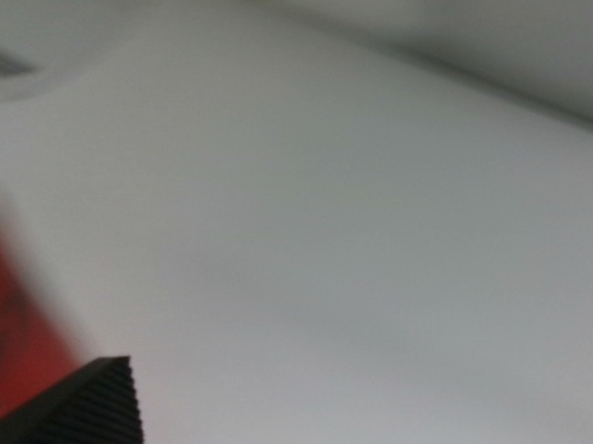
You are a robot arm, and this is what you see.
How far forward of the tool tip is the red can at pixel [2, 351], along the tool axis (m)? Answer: About 0.107 metres along the axis.
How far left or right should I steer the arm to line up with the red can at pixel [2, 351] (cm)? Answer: My estimate is 14.9 centimetres left.
